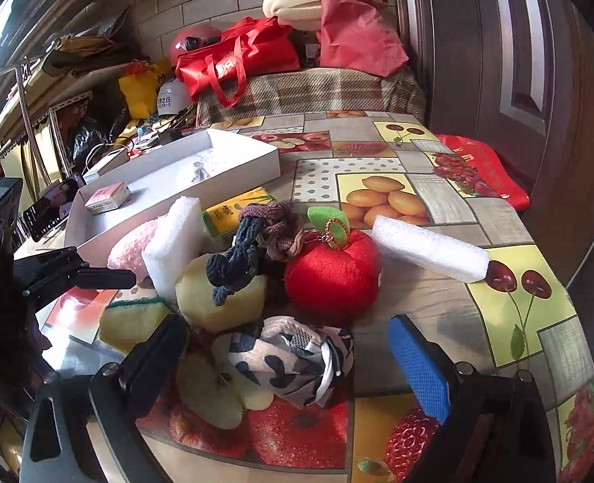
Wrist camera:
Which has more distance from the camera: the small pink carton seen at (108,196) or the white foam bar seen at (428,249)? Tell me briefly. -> That would be the small pink carton.
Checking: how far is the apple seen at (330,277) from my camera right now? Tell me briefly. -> 5.6 inches or so.
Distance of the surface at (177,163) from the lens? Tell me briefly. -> The depth is 17.1 inches.
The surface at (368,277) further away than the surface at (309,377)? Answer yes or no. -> Yes
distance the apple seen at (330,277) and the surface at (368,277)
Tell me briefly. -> Around 0.9 inches.
